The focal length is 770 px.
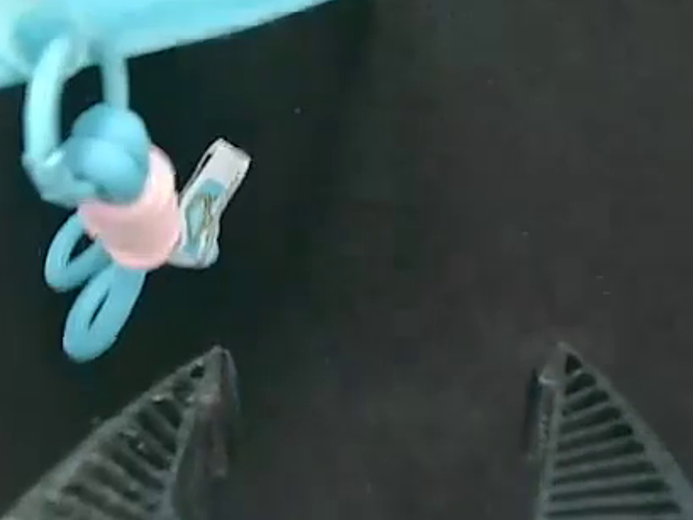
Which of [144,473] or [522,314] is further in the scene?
[522,314]

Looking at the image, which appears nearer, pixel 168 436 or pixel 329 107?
pixel 168 436

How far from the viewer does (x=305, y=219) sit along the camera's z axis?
238 mm

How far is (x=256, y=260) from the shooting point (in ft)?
0.76

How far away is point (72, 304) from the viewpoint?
0.22 metres

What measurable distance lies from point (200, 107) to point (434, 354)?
0.11 metres

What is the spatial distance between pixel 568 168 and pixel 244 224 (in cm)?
10.9

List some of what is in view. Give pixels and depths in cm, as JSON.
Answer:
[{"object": "black cloth tabletop", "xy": [566, 129], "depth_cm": 26.4}]

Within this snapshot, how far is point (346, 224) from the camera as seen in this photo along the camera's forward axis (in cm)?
24.0

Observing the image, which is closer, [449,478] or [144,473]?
[144,473]

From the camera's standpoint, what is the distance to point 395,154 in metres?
0.25

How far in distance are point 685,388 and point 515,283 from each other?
6.1 cm

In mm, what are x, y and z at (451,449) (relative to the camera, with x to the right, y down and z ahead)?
(31, 56, 227)

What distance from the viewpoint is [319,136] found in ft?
0.81

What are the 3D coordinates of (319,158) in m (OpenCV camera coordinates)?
(-0.009, -0.032, 0.245)

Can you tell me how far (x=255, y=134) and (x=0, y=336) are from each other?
97mm

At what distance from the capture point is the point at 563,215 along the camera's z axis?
0.836 feet

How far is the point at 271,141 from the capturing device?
0.24 m
